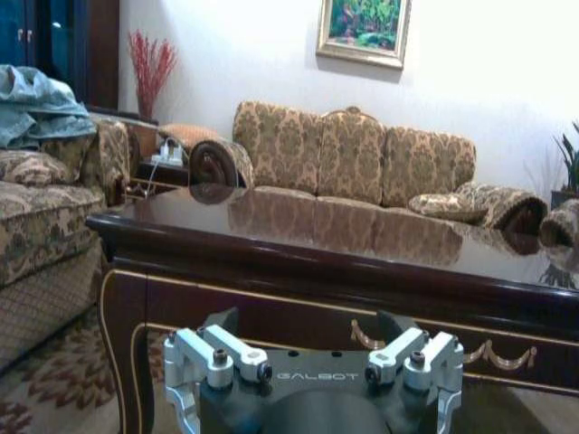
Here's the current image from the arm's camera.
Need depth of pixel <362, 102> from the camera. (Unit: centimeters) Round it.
Roughly 269 centimeters.
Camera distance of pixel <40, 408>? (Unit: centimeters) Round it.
It's roughly 90 centimeters from the lens.
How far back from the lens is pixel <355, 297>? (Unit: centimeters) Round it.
Maybe 71 centimeters.
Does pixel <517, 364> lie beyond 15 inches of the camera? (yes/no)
yes
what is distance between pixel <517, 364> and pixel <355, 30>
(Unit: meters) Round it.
Estimated: 2.44 meters.
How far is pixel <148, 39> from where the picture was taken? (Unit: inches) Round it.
The camera is 104 inches from pixel <148, 39>.
